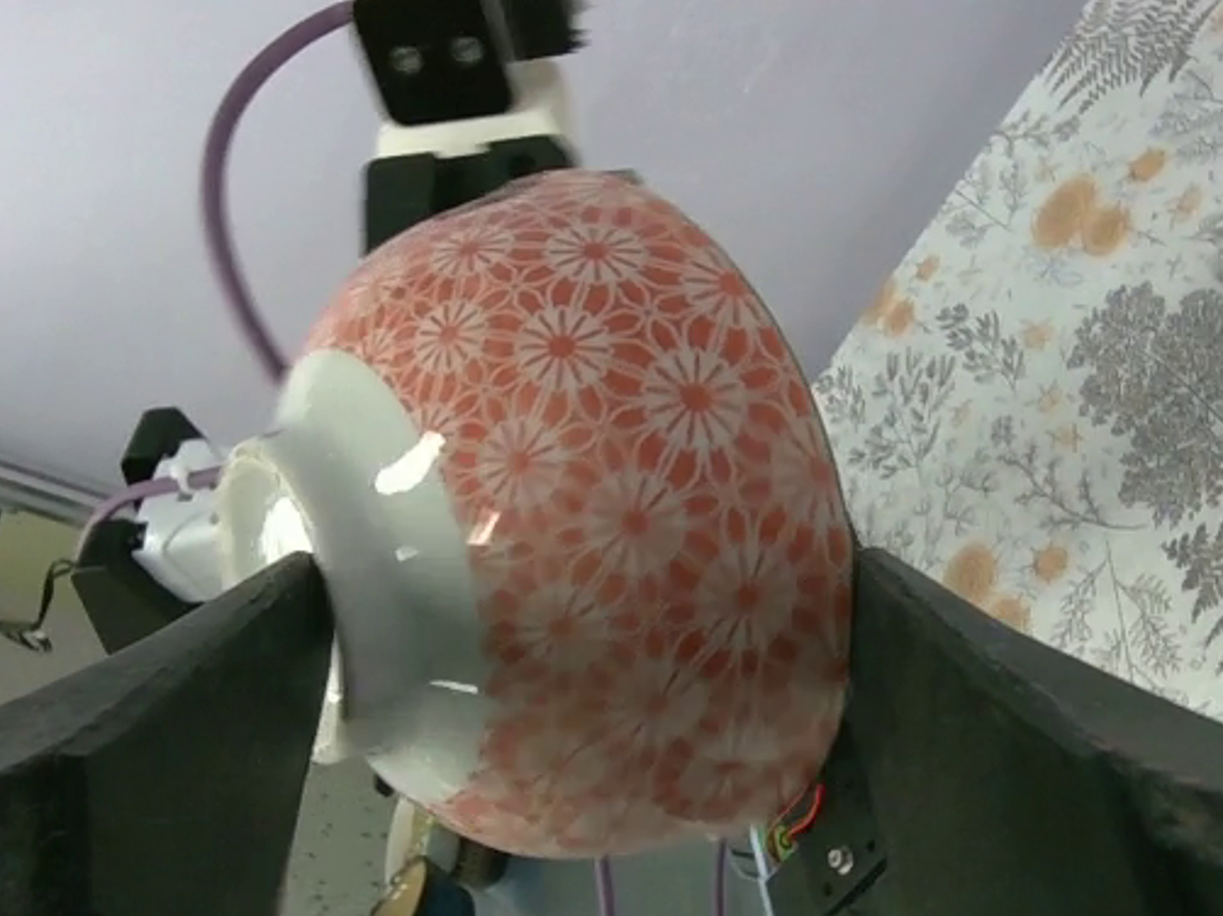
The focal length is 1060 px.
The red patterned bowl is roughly 7.1 cm across.
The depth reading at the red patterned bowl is 13.4 cm.
